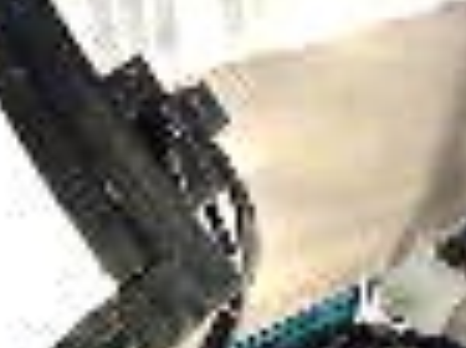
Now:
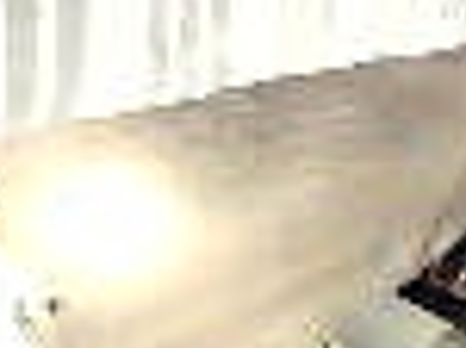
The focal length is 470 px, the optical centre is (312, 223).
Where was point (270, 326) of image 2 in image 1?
[333, 246]
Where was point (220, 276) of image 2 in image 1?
[304, 196]
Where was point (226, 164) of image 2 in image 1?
[319, 115]
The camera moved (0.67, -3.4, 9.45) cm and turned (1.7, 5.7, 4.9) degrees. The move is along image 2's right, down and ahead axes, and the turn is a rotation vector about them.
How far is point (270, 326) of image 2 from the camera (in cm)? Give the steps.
In image 1: (333, 246)
Lens distortion: small
With the camera's turn undone = (333, 246) rotated by (-1.7, -5.7, -4.9) degrees = (289, 260)
Shift in y = 260 − 326 = -66 px
Pixels from centre = 260 − 223 = 37 px
Depth = (focal length × move down − pixels from centre × move ahead) ÷ shift = (470 × (-3.4) − 37 × 9.45) ÷ (-66) = (-1598 − 349.65) ÷ (-66) = -1947.65 ÷ (-66) = 29.5 cm
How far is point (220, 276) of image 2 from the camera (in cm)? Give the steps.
In image 1: (304, 196)
Lens distortion: small
With the camera's turn undone = (304, 196) rotated by (-1.7, -5.7, -4.9) degrees = (255, 213)
Shift in y = 213 − 276 = -63 px
Pixels from centre = 213 − 223 = -10 px
Depth = (focal length × move down − pixels from centre × move ahead) ÷ shift = (470 × (-3.4) − (-10) × 9.45) ÷ (-63) = (-1598 − (-94.5)) ÷ (-63) = -1503.5 ÷ (-63) = 23.9 cm
